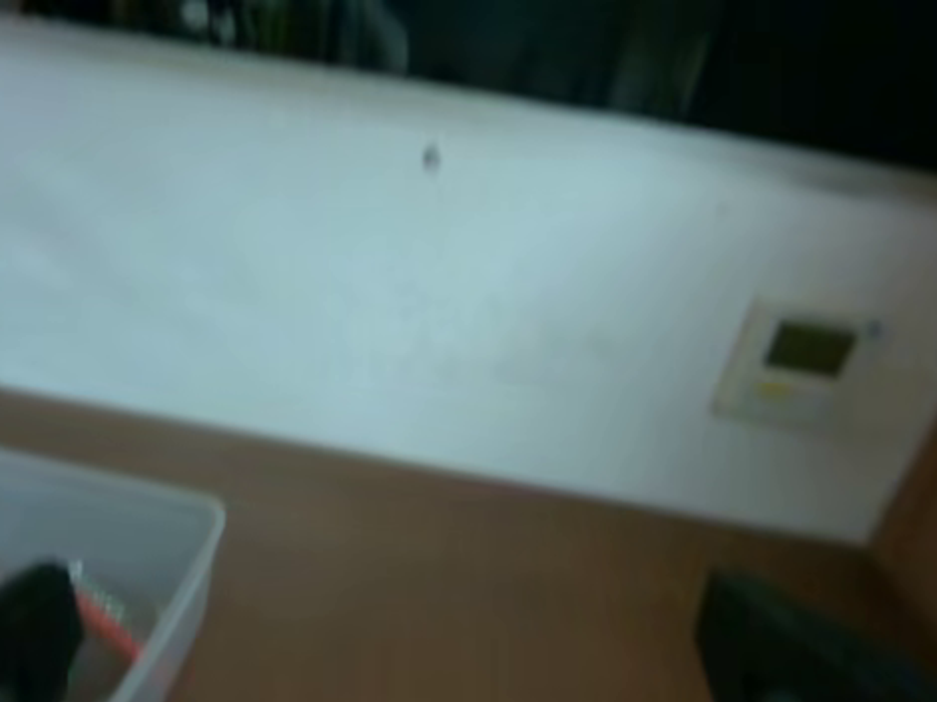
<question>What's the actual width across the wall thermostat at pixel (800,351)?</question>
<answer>12.6cm.</answer>
